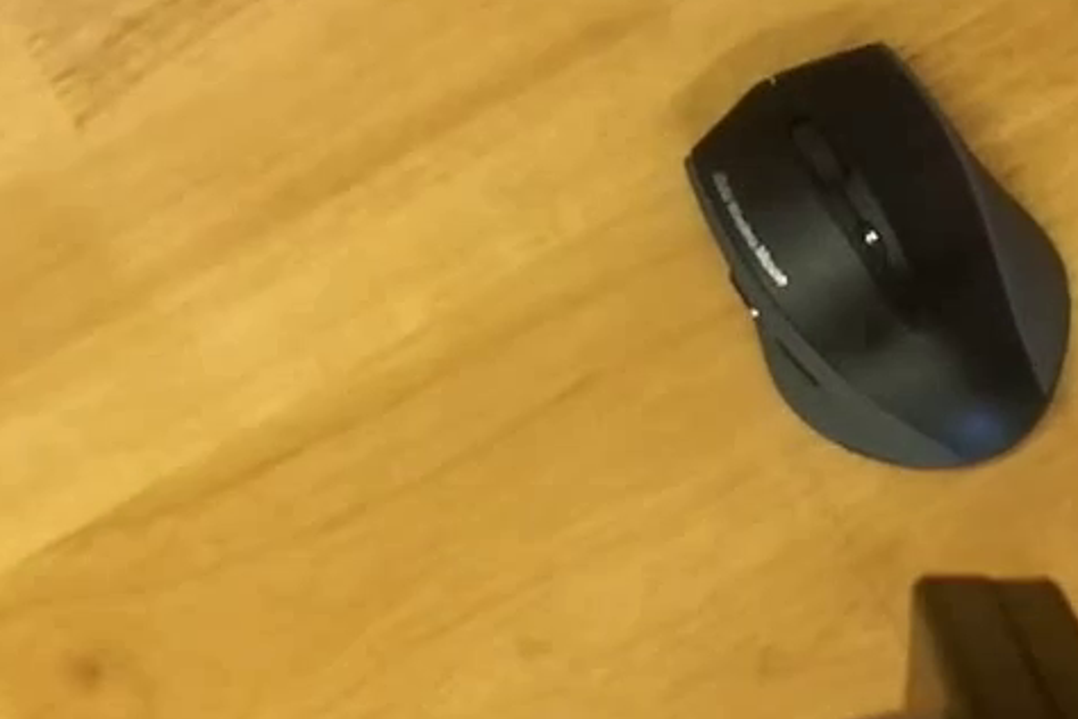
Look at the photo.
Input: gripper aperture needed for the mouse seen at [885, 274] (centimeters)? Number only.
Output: 6.7
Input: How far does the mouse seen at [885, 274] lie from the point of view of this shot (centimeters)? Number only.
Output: 36.9
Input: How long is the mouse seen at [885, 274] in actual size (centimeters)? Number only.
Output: 10.1
